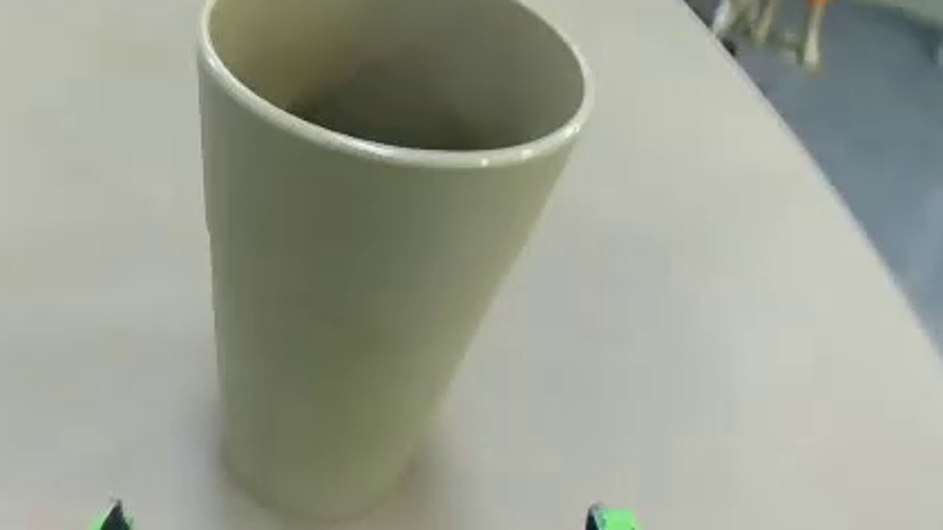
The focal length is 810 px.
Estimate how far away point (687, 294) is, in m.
0.361
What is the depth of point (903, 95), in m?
2.602
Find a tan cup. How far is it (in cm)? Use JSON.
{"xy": [383, 235], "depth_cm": 15.5}
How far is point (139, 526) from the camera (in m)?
0.246
